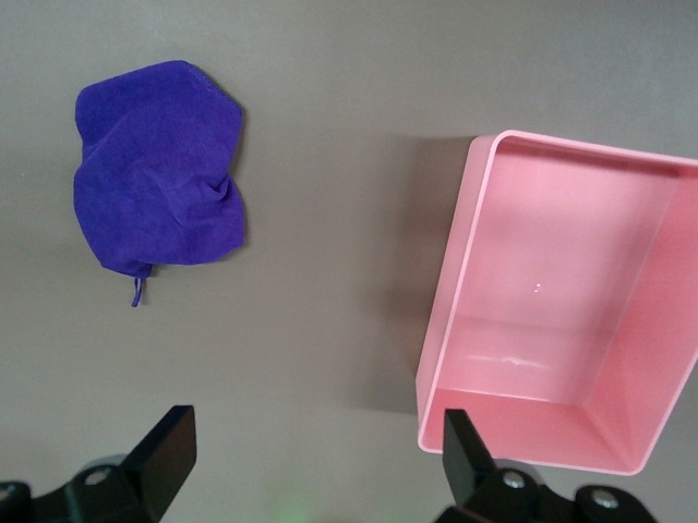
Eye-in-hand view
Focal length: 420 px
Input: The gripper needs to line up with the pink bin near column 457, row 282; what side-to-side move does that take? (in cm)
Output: right 10.6 centimetres
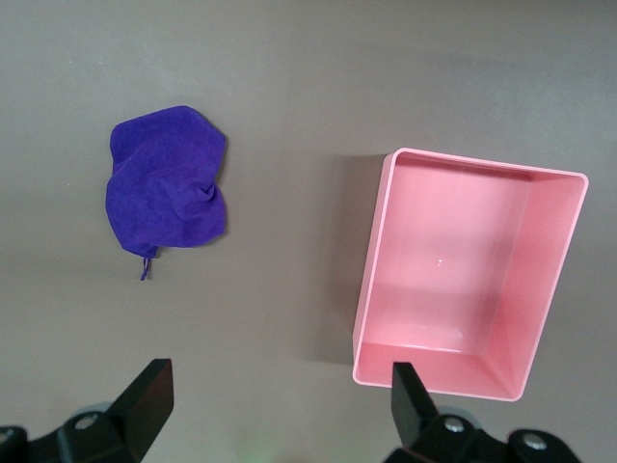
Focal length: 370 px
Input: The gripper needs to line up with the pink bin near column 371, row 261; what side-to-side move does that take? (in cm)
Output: right 9.4 centimetres
